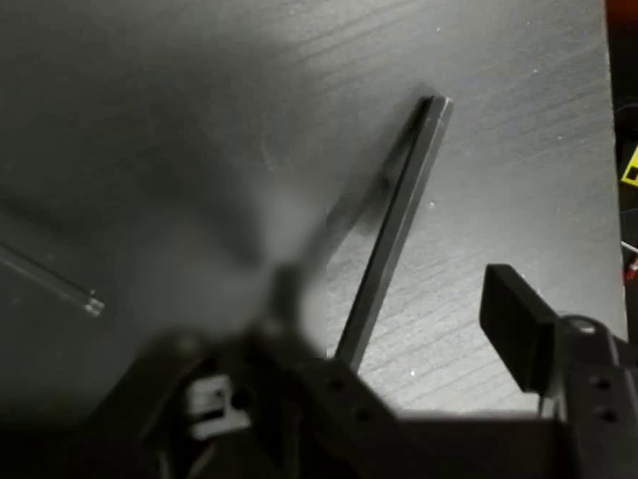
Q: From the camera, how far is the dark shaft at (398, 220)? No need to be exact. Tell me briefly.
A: The depth is 19 cm.
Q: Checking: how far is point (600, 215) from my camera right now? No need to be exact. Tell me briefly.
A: Its depth is about 22 cm.
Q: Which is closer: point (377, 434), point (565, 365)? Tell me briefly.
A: That would be point (377, 434).
